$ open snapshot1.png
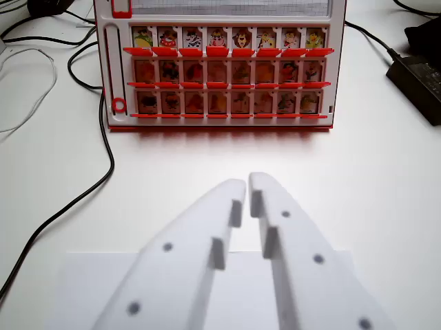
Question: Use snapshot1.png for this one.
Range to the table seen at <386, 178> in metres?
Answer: 0.294

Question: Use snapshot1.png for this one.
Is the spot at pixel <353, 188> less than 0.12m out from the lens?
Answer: no

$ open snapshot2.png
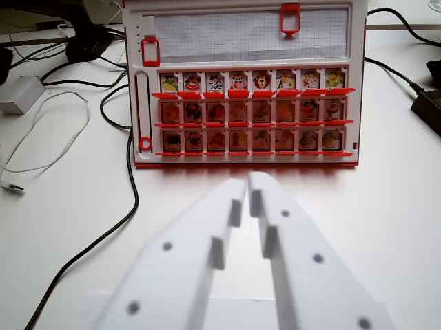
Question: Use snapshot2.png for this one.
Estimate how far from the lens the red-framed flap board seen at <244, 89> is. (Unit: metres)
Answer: 0.296

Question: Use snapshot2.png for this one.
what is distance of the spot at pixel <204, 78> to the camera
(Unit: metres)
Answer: 0.319

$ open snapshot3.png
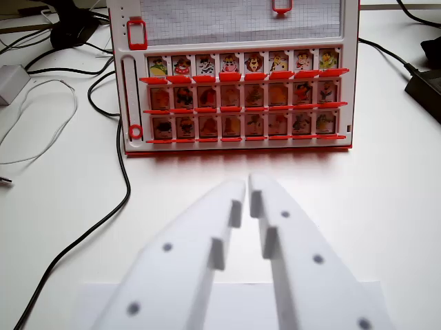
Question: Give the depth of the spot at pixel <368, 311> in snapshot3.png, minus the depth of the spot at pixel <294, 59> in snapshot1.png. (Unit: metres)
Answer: -0.257

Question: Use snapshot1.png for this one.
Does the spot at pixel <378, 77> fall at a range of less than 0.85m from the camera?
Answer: yes

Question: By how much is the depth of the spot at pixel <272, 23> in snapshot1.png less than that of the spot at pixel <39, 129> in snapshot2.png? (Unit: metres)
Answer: 0.111

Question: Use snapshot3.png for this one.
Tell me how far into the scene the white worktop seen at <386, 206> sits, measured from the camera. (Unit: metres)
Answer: 0.272

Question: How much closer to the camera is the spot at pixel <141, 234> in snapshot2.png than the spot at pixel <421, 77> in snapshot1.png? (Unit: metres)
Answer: 0.069

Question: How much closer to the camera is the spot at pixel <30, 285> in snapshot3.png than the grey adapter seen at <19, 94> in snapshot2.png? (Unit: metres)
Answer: 0.185

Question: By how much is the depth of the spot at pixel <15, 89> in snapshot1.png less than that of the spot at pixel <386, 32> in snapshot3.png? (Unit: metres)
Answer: 0.119

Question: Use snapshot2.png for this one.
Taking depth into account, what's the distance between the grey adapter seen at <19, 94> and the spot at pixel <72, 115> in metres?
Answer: 0.107

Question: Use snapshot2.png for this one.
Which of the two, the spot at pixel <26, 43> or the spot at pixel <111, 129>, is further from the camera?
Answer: spot at pixel <26, 43>

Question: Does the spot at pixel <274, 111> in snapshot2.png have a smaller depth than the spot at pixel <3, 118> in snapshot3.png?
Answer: yes

